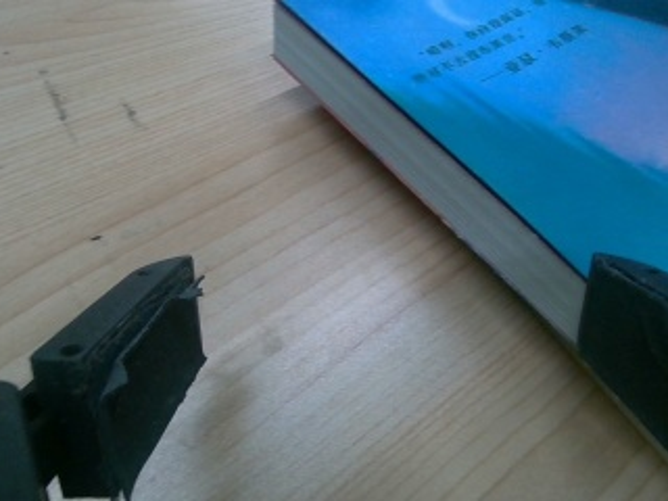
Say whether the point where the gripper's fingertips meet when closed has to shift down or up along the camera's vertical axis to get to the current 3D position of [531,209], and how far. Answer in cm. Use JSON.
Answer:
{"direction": "up", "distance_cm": 1.7}

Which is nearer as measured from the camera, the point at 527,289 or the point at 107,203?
the point at 527,289

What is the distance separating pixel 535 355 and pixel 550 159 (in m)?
0.056

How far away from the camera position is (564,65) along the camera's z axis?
0.138 metres

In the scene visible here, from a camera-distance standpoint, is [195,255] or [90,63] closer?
[195,255]

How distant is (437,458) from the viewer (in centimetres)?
11.5

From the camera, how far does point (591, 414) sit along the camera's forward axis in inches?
4.82

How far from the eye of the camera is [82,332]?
67mm

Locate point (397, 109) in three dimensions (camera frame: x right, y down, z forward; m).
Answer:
(0.018, -0.039, 0.125)

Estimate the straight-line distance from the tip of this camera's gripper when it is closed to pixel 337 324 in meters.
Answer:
0.025

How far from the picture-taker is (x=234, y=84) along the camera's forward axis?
175 mm

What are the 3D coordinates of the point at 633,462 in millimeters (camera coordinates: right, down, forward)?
(79, 56, 117)

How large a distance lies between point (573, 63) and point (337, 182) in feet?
0.272

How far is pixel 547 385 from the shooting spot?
0.413 ft

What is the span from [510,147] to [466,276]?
0.042m

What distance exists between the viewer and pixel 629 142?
0.406 feet

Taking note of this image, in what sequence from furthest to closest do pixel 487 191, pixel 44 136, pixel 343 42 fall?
pixel 44 136 > pixel 343 42 > pixel 487 191

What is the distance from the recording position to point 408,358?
0.128 m

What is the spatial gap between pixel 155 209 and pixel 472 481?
12.1cm

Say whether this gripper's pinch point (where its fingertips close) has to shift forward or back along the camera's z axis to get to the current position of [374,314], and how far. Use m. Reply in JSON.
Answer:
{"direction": "forward", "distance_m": 0.020}

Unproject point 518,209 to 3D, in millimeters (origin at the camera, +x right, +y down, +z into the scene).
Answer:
(45, -10, 109)

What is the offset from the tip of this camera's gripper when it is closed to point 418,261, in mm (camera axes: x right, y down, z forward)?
(15, -4, 29)

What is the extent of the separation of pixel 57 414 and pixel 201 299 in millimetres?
70

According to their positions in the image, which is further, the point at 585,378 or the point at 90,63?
the point at 90,63

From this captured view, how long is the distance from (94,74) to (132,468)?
6.17 inches

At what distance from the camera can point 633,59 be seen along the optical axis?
0.142 meters

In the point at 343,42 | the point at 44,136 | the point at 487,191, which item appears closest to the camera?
the point at 487,191
